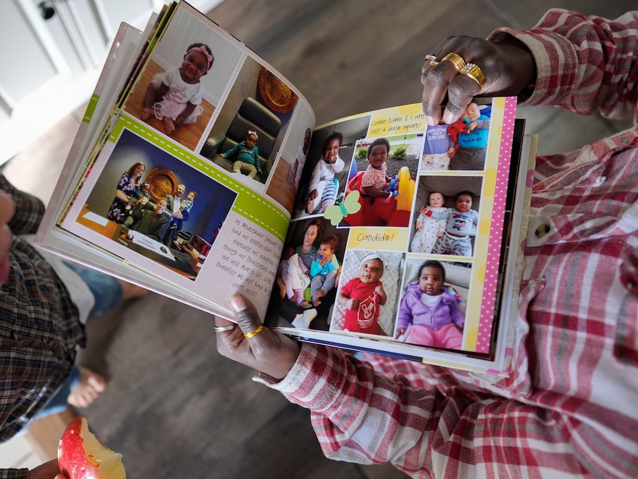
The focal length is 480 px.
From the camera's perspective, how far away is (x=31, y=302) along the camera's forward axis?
0.64 meters

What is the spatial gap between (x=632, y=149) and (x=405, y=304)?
1.00 ft

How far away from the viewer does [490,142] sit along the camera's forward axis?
560 millimetres

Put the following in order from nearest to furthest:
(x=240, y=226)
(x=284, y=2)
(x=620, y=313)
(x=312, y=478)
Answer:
(x=620, y=313) → (x=240, y=226) → (x=312, y=478) → (x=284, y=2)

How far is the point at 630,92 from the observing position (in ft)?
2.36

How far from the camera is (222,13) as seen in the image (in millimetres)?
1182

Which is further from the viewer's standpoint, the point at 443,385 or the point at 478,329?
the point at 443,385

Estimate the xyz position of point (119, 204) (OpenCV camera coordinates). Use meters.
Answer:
(-0.21, -0.04, 0.51)

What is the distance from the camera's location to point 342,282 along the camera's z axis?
0.57 m

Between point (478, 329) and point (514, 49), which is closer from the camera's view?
point (478, 329)

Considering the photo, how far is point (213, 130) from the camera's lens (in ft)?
1.86

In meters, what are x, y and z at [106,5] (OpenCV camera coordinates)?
(-0.44, -0.48, 0.98)

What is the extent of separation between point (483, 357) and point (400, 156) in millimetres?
248

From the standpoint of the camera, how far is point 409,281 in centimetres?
54

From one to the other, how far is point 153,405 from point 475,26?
3.64ft

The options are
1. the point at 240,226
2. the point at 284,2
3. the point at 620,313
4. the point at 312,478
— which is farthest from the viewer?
the point at 284,2

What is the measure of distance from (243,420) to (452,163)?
69 centimetres

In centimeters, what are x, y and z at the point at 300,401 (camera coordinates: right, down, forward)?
(-3, 21, 63)

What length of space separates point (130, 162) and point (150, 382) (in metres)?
0.63

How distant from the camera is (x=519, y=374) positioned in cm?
55

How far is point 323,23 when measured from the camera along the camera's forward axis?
1191 mm

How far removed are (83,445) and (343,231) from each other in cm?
41
